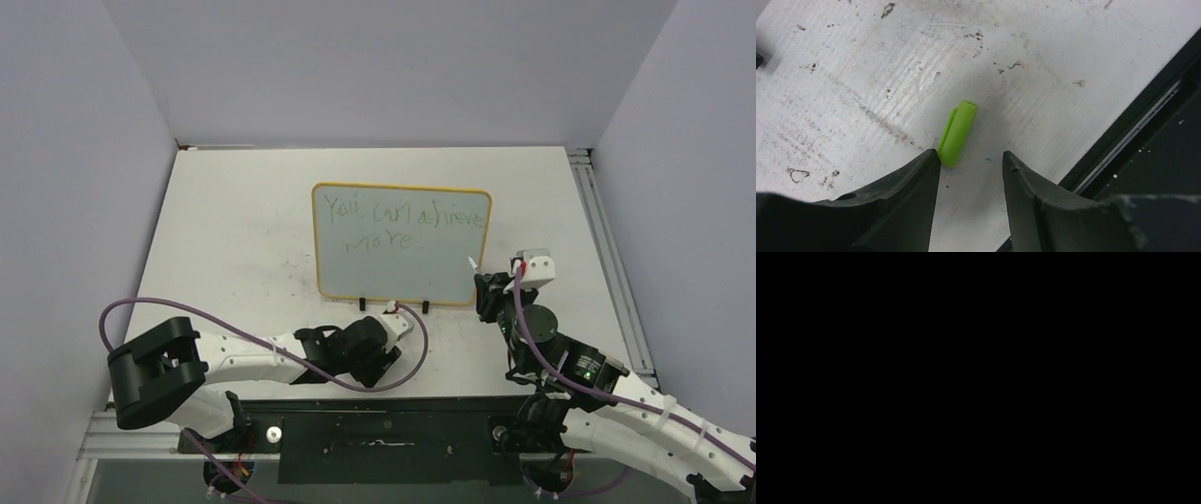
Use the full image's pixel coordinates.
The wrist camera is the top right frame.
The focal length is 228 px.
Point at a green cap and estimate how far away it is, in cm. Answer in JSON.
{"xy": [958, 132], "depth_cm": 14.3}
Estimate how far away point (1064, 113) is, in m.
0.150
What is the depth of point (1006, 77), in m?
0.143
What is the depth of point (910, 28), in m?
0.134
